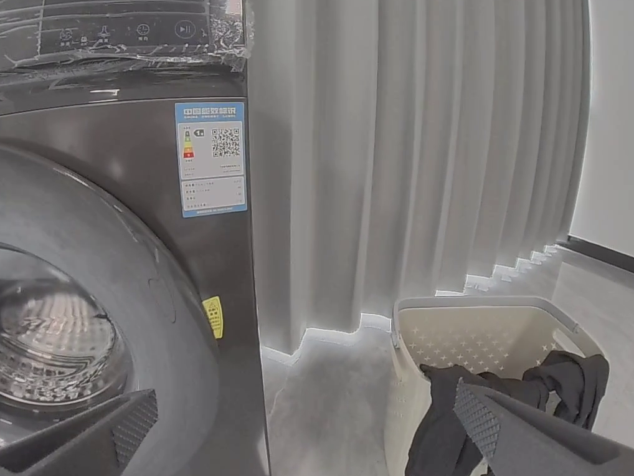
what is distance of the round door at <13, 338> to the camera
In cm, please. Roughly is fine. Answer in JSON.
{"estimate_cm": 35}
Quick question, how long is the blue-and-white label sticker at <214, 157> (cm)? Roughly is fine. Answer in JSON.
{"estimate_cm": 11}
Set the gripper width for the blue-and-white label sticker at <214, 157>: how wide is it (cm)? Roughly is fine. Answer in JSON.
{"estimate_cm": 7}
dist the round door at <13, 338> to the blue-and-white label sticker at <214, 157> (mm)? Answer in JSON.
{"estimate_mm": 388}
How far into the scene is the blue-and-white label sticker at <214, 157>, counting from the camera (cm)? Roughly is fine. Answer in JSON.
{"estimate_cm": 30}
